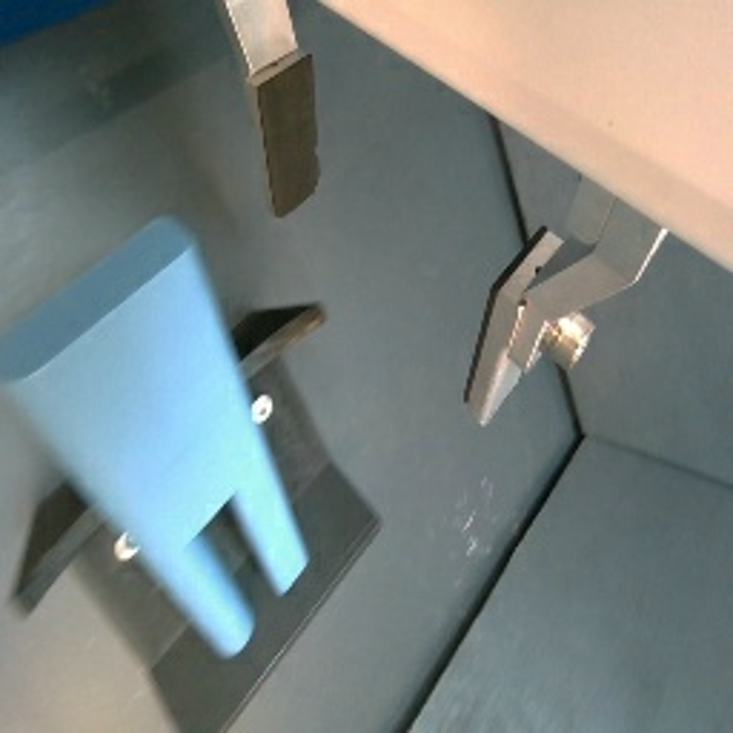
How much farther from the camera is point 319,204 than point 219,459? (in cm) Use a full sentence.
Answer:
The distance from the camera to point 319,204 exceeds that to point 219,459 by 10.2 cm.
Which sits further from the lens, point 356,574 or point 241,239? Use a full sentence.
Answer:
Between point 241,239 and point 356,574, the more distant from the lens is point 356,574.
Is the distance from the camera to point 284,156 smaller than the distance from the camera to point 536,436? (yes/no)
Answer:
yes
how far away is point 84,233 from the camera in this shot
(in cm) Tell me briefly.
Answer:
The scene depth at point 84,233 is 19.5 cm.
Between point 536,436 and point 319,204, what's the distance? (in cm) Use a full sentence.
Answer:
Taking depth into account, point 536,436 and point 319,204 are 23.5 cm apart.
